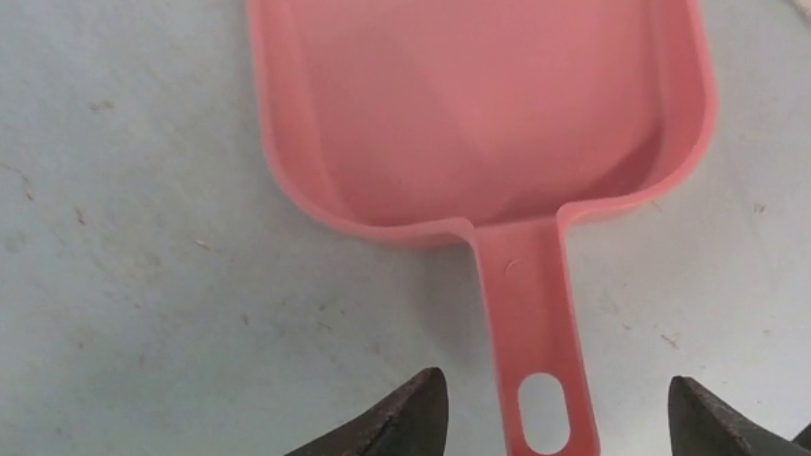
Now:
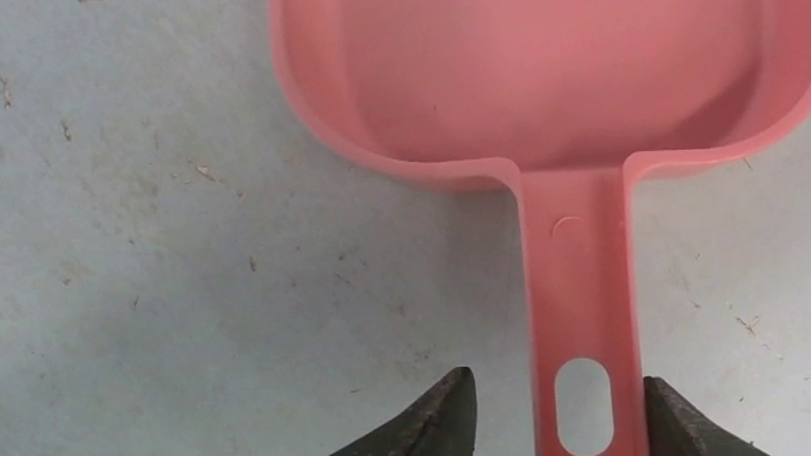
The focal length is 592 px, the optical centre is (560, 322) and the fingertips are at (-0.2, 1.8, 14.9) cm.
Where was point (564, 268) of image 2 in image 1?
[516, 302]
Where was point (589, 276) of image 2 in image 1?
[530, 306]
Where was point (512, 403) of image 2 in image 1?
[478, 426]
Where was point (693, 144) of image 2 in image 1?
[613, 194]
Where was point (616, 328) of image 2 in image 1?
[563, 348]
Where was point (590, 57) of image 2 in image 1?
[525, 131]
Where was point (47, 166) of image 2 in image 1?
[63, 247]
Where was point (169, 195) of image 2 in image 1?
[170, 265]
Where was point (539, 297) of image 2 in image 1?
[498, 325]
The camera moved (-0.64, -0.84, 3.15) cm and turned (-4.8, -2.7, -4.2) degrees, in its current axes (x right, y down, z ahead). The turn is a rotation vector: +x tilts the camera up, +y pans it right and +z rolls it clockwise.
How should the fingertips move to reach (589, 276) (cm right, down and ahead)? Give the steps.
Match in image 1: (530, 306)
Lens distortion: small
With the camera's turn undone = (530, 306) rotated by (4.8, 2.7, 4.2) degrees = (561, 255)
Shift in x = 561 - 589 = -28 px
Pixels from centre = 561 - 560 = 1 px
Depth = (focal length * move right - pixels from centre * move ahead) / shift = (592 * (-0.64) - 1 * 3.15) / (-28) = (-378.88 - 3.15) / (-28) = -382.03 / (-28) = 13.6 cm
Right of the camera = (x - centre x) * depth / focal length = (589 - 560) * 13.6 / 592 = 0.7 cm
Down from the camera = (y - centre y) * depth / focal length = (276 - 322) * 13.6 / 592 = -1.1 cm
From the fingertips = (right, down, depth) - fingertips = (0.7, -1.1, 13.6) - (-0.2, 1.8, 14.9) = (0.9, -2.9, -1.3) cm
Between the fingers? no
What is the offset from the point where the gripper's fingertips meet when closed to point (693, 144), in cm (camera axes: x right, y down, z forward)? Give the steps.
Match in image 1: (613, 194)
Lens distortion: small
With the camera's turn undone = (613, 194) rotated by (4.8, 2.7, 4.2) degrees = (654, 146)
Shift in x = 654 - 693 = -39 px
Pixels from centre = 654 - 560 = 94 px
Depth = (focal length * move right - pixels from centre * move ahead) / shift = (592 * (-0.64) - 94 * 3.15) / (-39) = (-378.88 - 296.1) / (-39) = -674.98 / (-39) = 17.3 cm
Right of the camera = (x - centre x) * depth / focal length = (693 - 560) * 17.3 / 592 = 3.9 cm
Down from the camera = (y - centre y) * depth / focal length = (144 - 322) * 17.3 / 592 = -5.2 cm
From the fingertips = (right, down, depth) - fingertips = (3.9, -5.2, 17.3) - (-0.2, 1.8, 14.9) = (4.1, -7.0, 2.4) cm
Between the fingers? no
